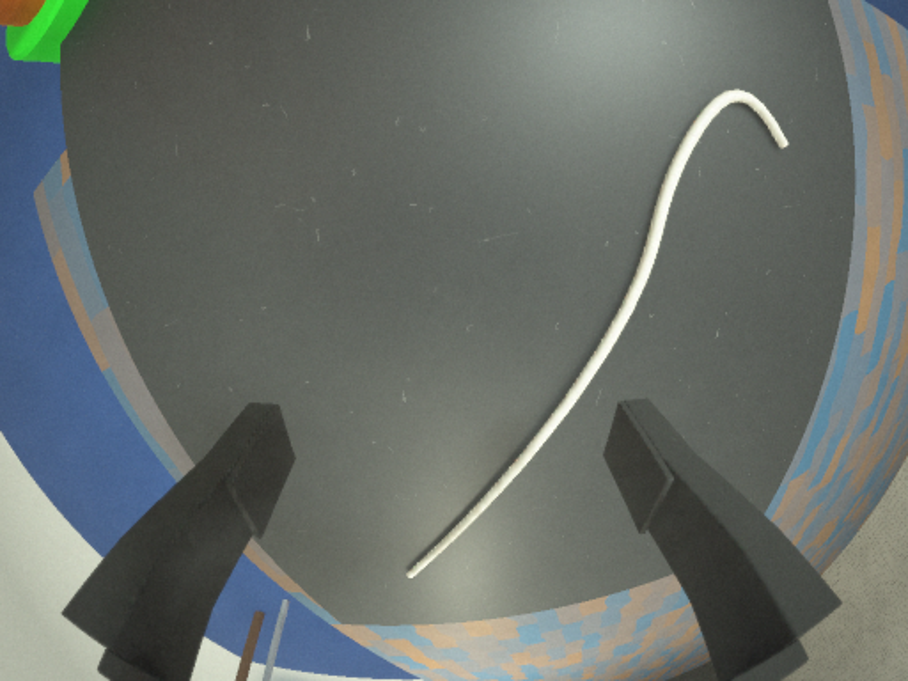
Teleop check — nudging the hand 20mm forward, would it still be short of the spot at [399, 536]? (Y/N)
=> Y
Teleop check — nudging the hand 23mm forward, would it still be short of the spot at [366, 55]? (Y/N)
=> Y
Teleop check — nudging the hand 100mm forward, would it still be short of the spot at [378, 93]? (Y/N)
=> N
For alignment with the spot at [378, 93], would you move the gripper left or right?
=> Easy: left.
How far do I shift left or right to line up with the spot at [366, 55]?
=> Roughly 28mm to the left for the spot at [366, 55].
